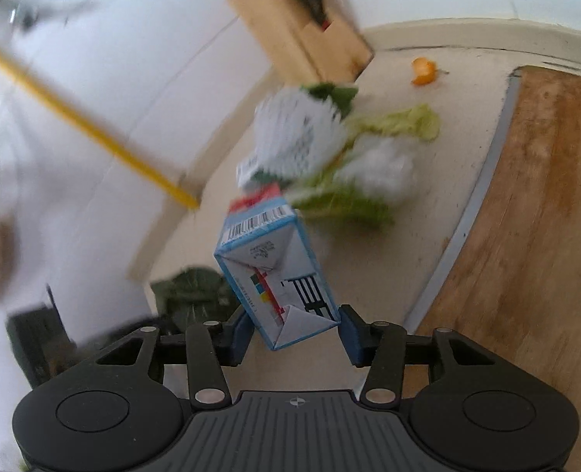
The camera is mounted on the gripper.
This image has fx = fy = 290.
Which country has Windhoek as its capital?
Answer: Namibia
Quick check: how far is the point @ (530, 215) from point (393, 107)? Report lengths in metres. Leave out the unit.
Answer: 0.210
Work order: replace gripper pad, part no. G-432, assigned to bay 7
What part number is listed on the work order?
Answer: The part number listed is G-432.
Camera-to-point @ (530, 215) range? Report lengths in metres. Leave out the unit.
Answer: 0.134
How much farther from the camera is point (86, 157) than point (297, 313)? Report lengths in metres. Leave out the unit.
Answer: 0.265
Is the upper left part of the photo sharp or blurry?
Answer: The upper left part of the photo is blurry.
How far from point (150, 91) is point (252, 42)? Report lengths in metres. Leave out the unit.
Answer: 0.214
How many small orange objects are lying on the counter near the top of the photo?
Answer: Just one
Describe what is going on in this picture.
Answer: A black gripper is at a blue and white carton above a beige counter. Behind the carton are clear plastic bags and some leafy greens. A brown wood surface is on the right, and a yellow bar runs across the upper left.
